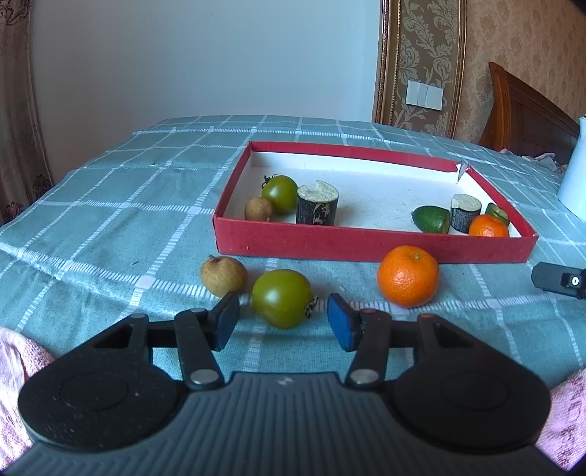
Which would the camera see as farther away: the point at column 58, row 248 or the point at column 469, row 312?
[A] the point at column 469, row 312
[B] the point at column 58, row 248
B
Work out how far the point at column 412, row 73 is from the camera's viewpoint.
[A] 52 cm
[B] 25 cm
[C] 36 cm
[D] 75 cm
D
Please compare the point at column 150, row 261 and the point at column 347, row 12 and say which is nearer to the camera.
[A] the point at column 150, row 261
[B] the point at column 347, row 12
A
